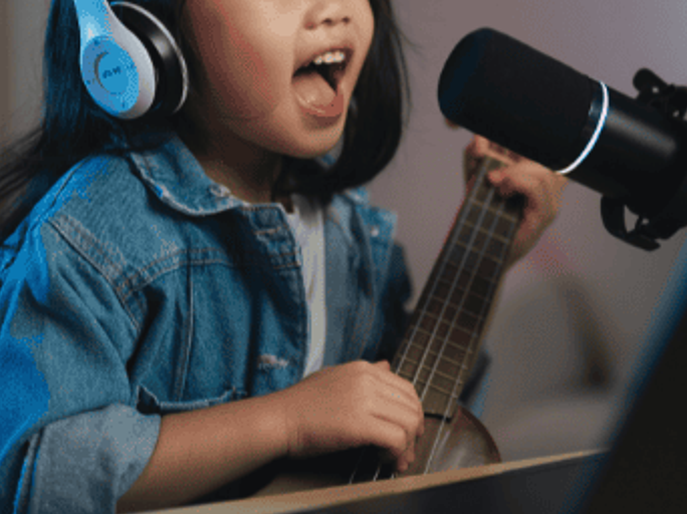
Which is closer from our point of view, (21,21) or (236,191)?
(236,191)

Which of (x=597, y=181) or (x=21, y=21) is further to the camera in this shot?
(x=21, y=21)

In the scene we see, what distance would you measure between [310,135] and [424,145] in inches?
66.5

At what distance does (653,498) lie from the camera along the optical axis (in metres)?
0.36

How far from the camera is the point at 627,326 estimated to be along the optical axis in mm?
2229

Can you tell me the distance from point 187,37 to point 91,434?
1.11 feet

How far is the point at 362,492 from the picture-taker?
2.10ft

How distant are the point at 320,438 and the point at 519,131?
0.36m

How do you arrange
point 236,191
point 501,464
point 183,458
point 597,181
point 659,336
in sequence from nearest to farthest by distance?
point 659,336
point 597,181
point 501,464
point 183,458
point 236,191

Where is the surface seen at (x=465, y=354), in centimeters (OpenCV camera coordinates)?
(9, 7, 91)

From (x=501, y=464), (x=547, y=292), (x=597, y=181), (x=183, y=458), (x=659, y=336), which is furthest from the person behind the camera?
(x=547, y=292)

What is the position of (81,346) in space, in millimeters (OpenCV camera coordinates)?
(-176, 60, 857)

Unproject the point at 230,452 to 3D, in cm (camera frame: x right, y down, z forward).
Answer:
(-7, 13, 82)

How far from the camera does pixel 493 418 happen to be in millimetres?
2148

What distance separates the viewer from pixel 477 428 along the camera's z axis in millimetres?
855

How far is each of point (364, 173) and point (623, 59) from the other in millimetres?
1391

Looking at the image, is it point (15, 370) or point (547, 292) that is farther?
point (547, 292)

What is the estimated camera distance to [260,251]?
3.28 ft

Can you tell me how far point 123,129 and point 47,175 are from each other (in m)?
0.09

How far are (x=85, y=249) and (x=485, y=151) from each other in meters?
0.34

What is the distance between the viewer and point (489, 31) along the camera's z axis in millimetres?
509

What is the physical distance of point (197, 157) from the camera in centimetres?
104

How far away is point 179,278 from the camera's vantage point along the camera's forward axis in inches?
37.9
